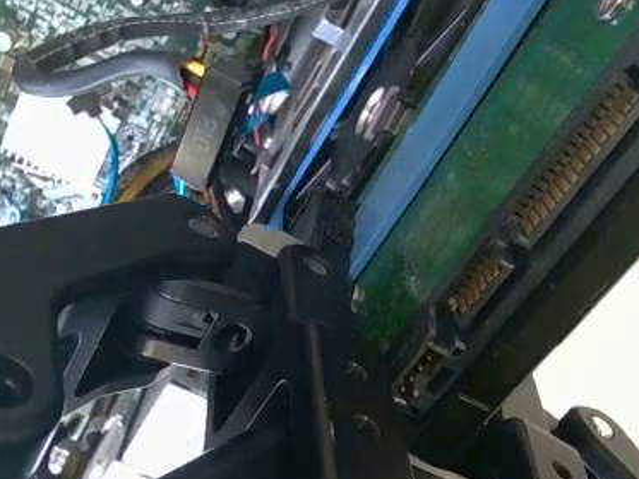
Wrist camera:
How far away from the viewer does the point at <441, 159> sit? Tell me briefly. Estimated at 127 millimeters.
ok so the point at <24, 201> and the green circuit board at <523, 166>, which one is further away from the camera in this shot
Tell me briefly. The more distant is the point at <24, 201>.
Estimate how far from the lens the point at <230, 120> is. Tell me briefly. Around 127 millimeters.
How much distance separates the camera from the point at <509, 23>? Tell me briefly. The depth is 118 millimeters.
